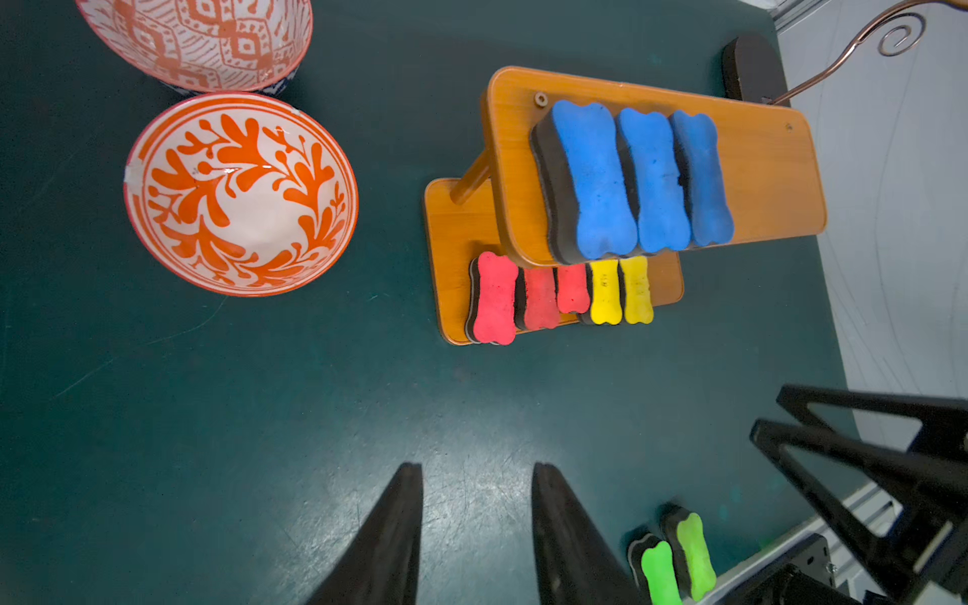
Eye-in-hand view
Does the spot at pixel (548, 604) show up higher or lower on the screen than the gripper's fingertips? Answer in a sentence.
The spot at pixel (548, 604) is lower in the picture.
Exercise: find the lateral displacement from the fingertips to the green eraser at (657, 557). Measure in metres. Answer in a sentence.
In the left-right direction, the green eraser at (657, 557) is displaced from the claw by 0.171 m to the right.
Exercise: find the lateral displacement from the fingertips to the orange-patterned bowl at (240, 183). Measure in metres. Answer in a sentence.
In the left-right direction, the orange-patterned bowl at (240, 183) is displaced from the claw by 0.160 m to the left.
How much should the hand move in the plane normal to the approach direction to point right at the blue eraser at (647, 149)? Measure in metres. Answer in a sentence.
The gripper should go 0.086 m to the right and 0.071 m up.
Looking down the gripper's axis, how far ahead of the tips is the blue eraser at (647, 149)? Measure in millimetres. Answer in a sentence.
The approach-axis offset between the TCP and the blue eraser at (647, 149) is 121 mm.
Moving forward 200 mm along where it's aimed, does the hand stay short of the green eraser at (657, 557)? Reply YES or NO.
NO
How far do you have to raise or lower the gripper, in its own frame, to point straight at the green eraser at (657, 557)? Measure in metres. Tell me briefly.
Go 0.269 m down.
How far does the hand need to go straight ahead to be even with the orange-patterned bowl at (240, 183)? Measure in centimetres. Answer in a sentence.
The approach-axis offset between the TCP and the orange-patterned bowl at (240, 183) is 17.3 cm.
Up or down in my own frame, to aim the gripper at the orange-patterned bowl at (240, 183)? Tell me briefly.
The gripper should go up.
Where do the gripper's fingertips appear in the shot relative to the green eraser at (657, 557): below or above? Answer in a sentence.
The gripper's fingertips appear above the green eraser at (657, 557) in the shot.
